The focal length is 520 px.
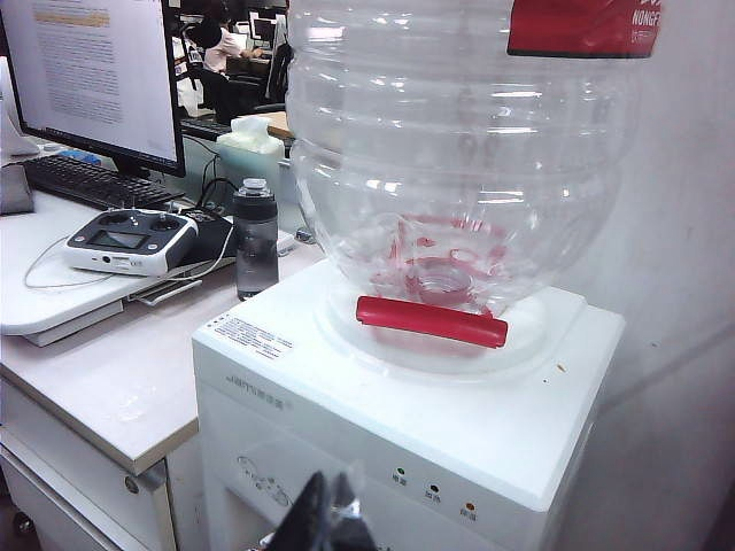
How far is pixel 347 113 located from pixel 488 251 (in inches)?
4.92

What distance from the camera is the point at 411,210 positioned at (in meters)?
0.325

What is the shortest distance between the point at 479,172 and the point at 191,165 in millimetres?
1020

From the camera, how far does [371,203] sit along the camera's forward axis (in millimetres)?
334

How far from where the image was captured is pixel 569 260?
368 mm

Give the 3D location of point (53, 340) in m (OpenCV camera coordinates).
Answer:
(-0.450, 0.093, 0.737)

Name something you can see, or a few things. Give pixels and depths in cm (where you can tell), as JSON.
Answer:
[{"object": "monitor", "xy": [99, 76], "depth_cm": 102.4}, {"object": "empty water jug", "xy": [461, 171]}]

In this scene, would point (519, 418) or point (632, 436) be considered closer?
point (519, 418)

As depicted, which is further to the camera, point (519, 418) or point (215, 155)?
point (215, 155)

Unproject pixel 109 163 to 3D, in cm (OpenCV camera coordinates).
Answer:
(-63.4, -26.5, 125.9)

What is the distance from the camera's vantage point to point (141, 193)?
1.083 meters

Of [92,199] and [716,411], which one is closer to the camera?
[716,411]

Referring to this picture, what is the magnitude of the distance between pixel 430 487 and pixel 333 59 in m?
0.272

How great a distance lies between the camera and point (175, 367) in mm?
714

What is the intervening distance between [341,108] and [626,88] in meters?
0.172

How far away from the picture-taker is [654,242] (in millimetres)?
502

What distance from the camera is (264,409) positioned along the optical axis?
1.330ft

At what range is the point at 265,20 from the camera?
11.239ft
